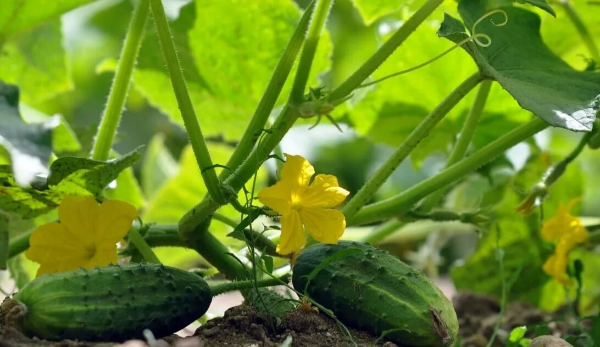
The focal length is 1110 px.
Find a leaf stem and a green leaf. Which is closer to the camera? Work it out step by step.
Leaf stem: pixel (446, 175), depth ≈ 60.5 cm
Green leaf: pixel (86, 174), depth ≈ 54.5 cm
Depths: 54.5 < 60.5
Answer: green leaf
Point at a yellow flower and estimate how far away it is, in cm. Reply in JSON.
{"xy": [80, 235], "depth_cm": 54.0}
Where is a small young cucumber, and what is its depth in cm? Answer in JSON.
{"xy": [112, 303], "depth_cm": 48.5}
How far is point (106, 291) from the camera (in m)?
0.489
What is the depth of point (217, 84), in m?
0.730
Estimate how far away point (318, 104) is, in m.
0.518
